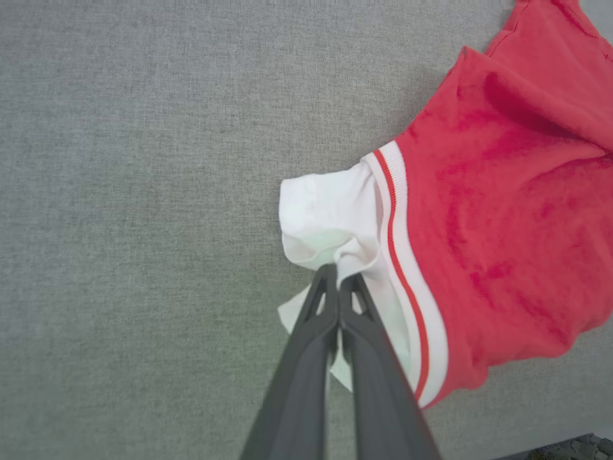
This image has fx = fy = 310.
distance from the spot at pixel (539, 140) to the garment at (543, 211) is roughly 4.6 cm
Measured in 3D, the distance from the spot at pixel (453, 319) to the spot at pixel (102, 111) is 19.0 cm.
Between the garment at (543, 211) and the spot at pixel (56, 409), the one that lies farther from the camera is the garment at (543, 211).
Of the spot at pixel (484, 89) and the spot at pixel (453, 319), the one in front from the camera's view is the spot at pixel (453, 319).
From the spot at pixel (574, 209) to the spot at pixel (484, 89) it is 9.2 cm.
